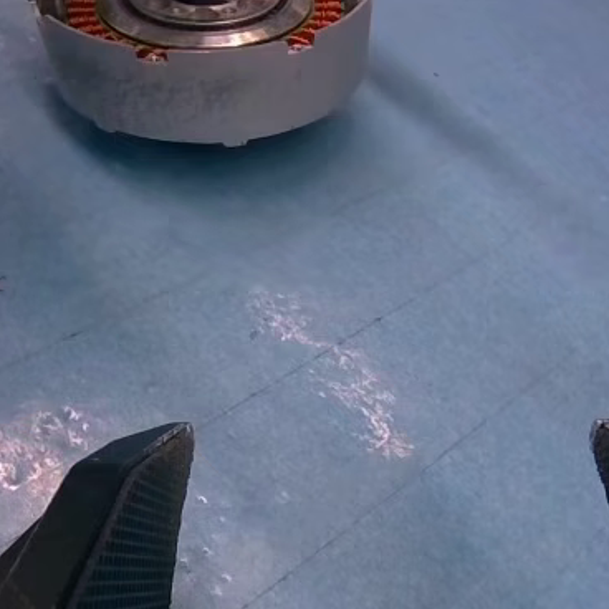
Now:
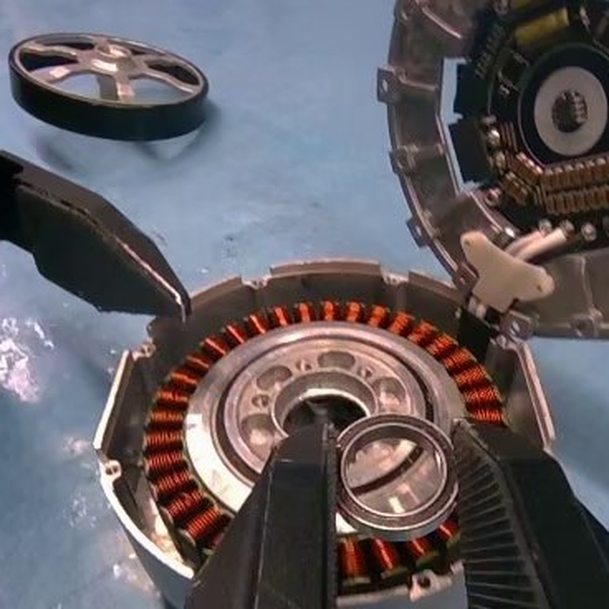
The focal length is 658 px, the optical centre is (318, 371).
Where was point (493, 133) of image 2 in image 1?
out of view
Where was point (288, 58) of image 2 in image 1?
out of view
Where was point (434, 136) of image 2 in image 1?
out of view
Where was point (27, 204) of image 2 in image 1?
out of view
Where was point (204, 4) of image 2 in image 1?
out of view
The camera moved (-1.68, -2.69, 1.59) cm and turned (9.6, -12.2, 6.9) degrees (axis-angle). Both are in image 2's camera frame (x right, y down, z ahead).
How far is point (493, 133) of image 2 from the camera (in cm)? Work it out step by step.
In image 1: out of view, so can't triangulate
Estimated depth ≈ 14.2 cm
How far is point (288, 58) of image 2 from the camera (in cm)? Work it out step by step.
In image 1: out of view, so can't triangulate
Estimated depth ≈ 35.2 cm
